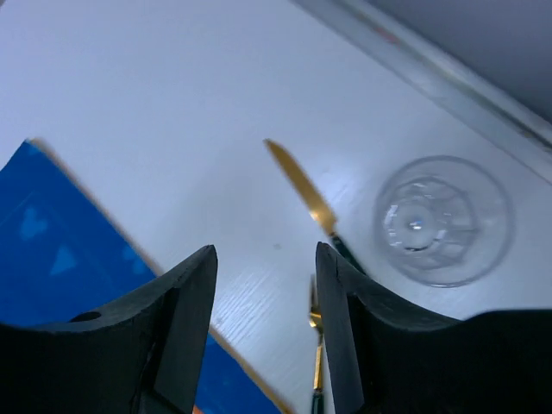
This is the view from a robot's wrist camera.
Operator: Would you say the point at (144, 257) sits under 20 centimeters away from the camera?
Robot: no
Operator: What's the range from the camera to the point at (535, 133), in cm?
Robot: about 29.8 centimeters
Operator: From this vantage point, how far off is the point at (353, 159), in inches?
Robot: about 12.5 inches
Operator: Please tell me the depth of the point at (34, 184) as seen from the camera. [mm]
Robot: about 380 millimeters
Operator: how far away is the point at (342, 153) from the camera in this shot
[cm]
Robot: about 31.9 centimeters
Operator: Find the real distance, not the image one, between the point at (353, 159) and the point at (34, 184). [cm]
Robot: about 35.1 centimeters
